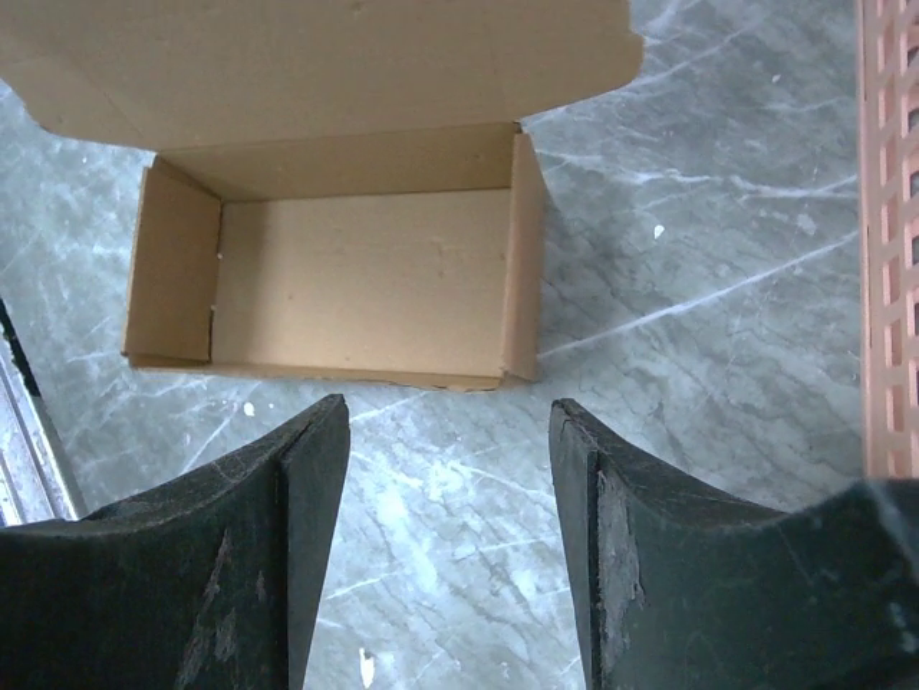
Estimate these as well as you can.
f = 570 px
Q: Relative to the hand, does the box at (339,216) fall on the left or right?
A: Left.
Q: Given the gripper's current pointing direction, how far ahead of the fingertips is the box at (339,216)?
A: 145 mm.
